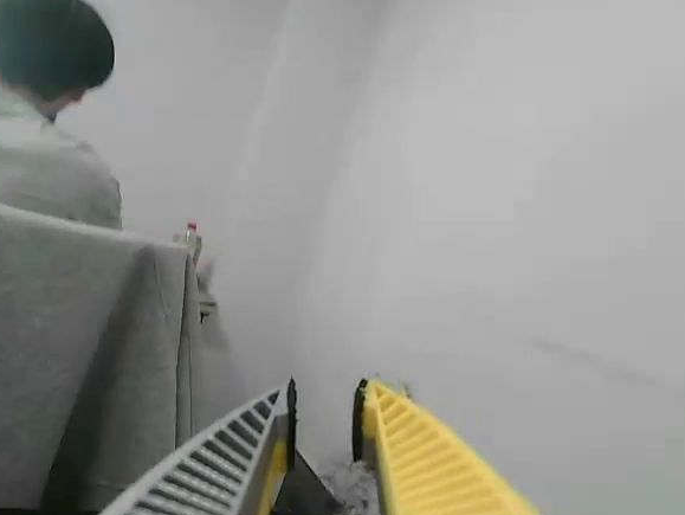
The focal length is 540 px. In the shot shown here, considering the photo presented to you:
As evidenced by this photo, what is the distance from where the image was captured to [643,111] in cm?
88.3

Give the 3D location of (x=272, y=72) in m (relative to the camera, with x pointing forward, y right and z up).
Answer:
(1.854, -0.242, 0.639)

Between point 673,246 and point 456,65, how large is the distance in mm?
803

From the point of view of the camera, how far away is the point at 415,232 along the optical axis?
1.335 m

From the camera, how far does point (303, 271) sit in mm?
1834

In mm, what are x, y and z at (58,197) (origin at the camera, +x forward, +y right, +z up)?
(802, -427, 91)

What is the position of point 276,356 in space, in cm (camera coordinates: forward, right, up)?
(184.8, -22.8, -34.1)

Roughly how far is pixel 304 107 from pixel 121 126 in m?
0.626

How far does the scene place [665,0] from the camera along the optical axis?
0.903m

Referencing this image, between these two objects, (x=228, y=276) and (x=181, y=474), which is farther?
(x=228, y=276)

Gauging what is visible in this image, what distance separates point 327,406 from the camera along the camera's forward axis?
1449 mm

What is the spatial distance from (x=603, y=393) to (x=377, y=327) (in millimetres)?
626

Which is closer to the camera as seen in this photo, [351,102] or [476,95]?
[476,95]

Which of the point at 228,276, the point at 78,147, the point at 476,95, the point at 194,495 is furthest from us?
the point at 228,276

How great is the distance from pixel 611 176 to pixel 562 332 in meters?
0.267

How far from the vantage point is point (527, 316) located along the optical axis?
0.963 metres

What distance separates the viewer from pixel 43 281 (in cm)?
59.1

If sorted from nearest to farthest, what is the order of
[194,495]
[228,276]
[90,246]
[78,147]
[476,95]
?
1. [194,495]
2. [90,246]
3. [78,147]
4. [476,95]
5. [228,276]

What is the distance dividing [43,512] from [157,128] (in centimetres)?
158.7

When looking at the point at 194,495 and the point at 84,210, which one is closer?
the point at 194,495

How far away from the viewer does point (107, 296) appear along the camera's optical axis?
0.654 m

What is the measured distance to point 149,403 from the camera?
2.305ft

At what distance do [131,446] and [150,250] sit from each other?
0.256 metres
